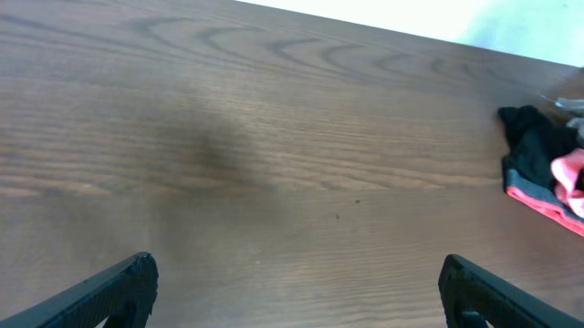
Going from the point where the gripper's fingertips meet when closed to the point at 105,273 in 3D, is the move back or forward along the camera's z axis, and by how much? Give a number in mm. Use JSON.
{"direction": "back", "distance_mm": 20}

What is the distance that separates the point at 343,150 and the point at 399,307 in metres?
0.212

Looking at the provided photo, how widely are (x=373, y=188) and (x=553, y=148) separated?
372 millimetres

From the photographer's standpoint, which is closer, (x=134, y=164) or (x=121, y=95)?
(x=134, y=164)

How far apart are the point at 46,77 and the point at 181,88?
14.8cm

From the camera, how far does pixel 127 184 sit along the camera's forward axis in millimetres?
316

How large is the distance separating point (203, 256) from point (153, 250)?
1.91 inches

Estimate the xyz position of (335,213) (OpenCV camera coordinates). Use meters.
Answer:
(0.052, 0.062, 0.377)

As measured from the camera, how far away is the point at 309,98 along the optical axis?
452 mm

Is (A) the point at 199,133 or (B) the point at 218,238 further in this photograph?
(A) the point at 199,133

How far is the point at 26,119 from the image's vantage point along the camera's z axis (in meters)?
0.314

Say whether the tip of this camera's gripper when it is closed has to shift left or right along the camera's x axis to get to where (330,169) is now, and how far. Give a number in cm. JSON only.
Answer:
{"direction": "right", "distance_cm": 5.0}

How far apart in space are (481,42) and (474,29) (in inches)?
2.20

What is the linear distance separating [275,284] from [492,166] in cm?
43.3

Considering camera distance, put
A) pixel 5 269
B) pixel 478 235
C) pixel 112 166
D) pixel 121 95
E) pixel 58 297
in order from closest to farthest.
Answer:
pixel 58 297 → pixel 5 269 → pixel 112 166 → pixel 121 95 → pixel 478 235

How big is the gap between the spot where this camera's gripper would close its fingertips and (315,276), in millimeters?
257

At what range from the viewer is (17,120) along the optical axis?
1.020ft

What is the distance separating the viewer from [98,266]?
0.275m

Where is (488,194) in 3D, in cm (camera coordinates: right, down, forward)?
(31.5, 4.8, 47.8)

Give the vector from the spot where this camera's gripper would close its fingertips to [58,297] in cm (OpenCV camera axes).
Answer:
(-5.1, -0.5, -3.1)

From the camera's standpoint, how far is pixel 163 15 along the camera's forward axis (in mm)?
438

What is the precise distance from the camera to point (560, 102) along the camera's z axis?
640mm

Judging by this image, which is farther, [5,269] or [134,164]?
[134,164]

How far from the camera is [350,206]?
0.388 metres

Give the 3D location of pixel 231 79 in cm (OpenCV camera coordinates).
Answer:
(-9.0, -12.2, 42.2)

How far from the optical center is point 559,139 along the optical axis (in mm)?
536

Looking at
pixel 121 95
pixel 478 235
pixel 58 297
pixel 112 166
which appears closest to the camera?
pixel 58 297
